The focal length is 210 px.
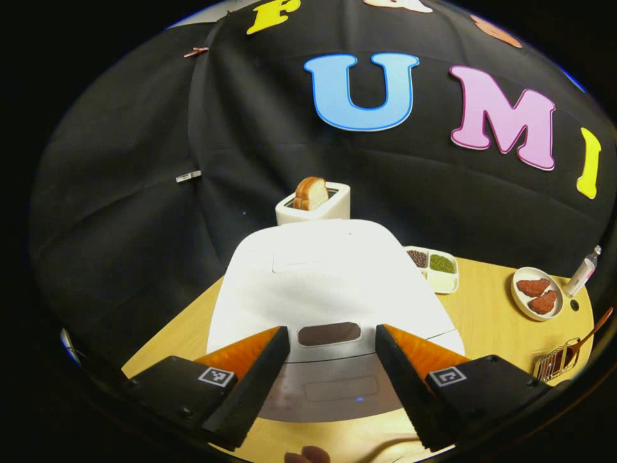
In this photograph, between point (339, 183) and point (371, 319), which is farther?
point (339, 183)

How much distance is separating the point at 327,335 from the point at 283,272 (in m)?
0.097

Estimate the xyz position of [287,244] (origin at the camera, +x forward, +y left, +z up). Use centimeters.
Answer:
(27.2, 2.8, -2.0)

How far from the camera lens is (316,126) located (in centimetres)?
50.1

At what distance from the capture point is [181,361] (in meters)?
0.071

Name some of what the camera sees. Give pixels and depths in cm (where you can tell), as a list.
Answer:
- toaster (334, 207): 45.4 cm
- dark rectangular panel (330, 334): 15.6 cm
- wooden spoon (604, 318)
- wire chopstick holder (553, 363)
- white rice cooker (328, 282): 20.8 cm

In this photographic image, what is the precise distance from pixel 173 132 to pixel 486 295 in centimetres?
115.5

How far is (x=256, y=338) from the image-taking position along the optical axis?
0.124m

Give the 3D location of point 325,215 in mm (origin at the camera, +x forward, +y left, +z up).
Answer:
(430, -36, 39)

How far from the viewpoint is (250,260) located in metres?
0.252

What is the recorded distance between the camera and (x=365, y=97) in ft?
1.322

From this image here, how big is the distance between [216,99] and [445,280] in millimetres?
966

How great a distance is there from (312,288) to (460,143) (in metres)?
0.502

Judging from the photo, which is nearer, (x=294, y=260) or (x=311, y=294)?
(x=311, y=294)

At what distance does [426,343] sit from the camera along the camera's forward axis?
0.317ft

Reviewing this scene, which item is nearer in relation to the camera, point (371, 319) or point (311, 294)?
point (371, 319)

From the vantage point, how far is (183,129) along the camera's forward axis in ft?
1.963

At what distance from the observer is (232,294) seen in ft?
0.673
